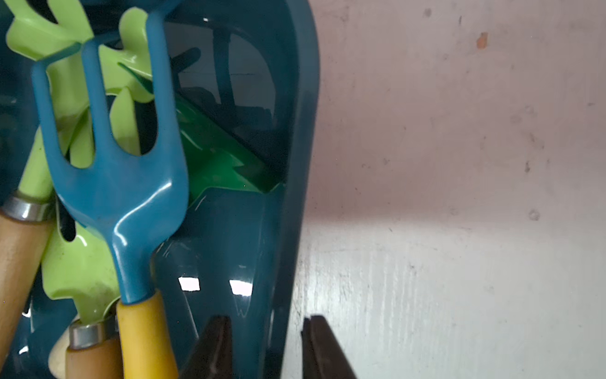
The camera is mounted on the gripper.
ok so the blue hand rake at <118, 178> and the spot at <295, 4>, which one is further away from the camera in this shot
the blue hand rake at <118, 178>
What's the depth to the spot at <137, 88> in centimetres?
about 12.3 cm
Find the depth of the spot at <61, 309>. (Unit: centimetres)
about 16.7 cm
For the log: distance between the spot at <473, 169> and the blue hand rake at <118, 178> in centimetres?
about 15.4 cm
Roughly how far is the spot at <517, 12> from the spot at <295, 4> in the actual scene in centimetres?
about 11.6 cm
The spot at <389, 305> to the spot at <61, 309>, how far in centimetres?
about 17.7 cm
